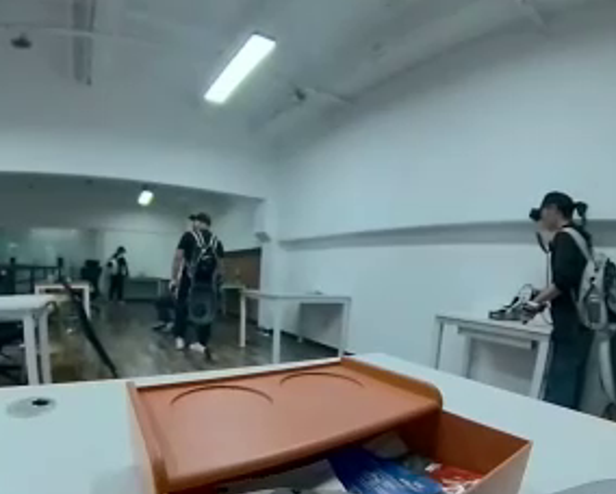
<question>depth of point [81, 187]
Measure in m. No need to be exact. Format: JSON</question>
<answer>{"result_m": 5.0}</answer>
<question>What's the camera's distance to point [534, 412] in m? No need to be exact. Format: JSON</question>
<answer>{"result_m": 0.4}</answer>
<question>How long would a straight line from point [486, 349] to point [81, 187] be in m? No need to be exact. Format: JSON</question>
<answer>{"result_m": 6.2}</answer>
